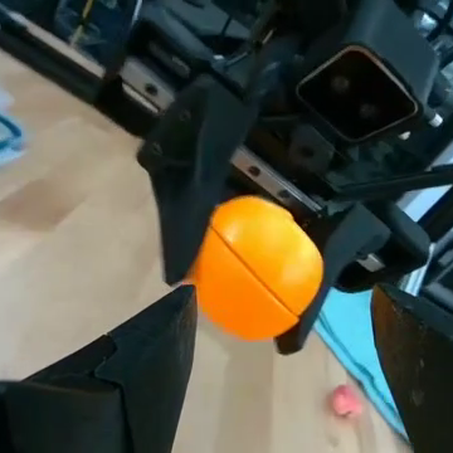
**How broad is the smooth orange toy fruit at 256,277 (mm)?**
46mm.

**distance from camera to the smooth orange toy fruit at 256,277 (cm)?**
14.6cm.

